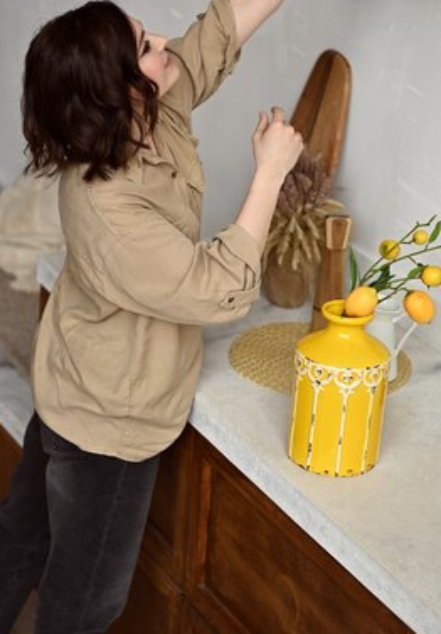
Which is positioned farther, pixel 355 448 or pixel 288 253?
pixel 288 253

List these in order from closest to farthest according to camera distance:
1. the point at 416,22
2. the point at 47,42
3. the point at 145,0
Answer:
the point at 47,42
the point at 416,22
the point at 145,0

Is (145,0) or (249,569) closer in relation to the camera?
(249,569)

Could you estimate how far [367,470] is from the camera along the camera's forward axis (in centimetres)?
215

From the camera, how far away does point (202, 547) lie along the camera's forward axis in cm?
238

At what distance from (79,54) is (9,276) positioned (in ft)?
5.51

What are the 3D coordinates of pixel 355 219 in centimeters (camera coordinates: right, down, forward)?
(24, -17, 269)

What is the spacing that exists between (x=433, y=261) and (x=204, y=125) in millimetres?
753

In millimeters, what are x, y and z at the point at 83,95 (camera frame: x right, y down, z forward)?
(-183, -297, 2028)

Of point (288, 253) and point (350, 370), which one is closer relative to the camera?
point (350, 370)

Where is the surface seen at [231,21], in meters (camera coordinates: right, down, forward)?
(0.02, -0.47, 2.38)

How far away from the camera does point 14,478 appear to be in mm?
2613

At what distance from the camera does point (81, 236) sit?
6.90 feet

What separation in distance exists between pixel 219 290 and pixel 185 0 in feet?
3.90

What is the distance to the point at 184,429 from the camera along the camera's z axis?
2.35 meters

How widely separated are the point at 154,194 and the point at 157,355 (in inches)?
10.2

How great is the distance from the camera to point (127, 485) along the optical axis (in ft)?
7.61

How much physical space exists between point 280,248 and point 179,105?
13.1 inches

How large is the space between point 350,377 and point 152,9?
53.6 inches

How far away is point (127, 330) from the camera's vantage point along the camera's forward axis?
223 cm

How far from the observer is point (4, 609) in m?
2.68

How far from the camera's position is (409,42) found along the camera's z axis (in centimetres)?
247

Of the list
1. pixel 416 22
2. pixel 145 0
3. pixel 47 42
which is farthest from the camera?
pixel 145 0
